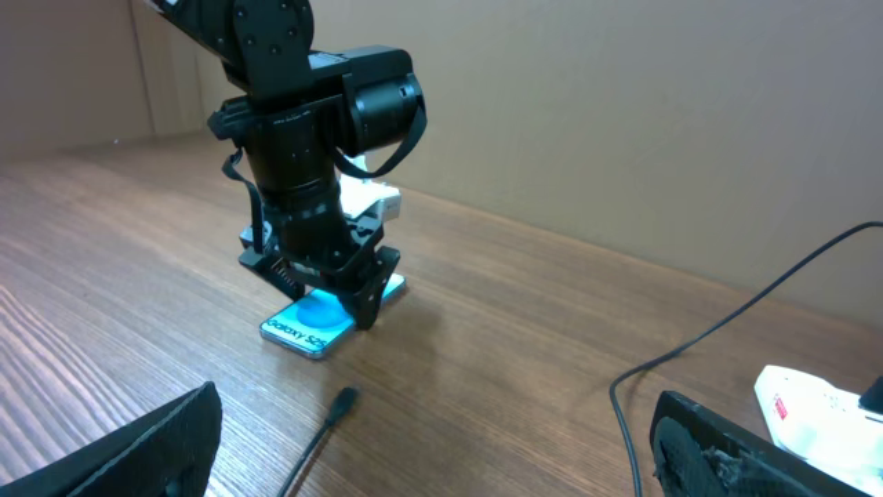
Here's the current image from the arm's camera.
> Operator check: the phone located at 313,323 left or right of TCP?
The answer is left.
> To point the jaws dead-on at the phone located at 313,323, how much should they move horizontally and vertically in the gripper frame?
It's 10.9 cm to the left and 15.0 cm down.
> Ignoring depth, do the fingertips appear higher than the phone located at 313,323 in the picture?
No.
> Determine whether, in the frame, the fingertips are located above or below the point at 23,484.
The fingertips appear above the point at 23,484 in the frame.
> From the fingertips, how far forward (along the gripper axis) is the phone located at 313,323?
Approx. 25.2 cm.
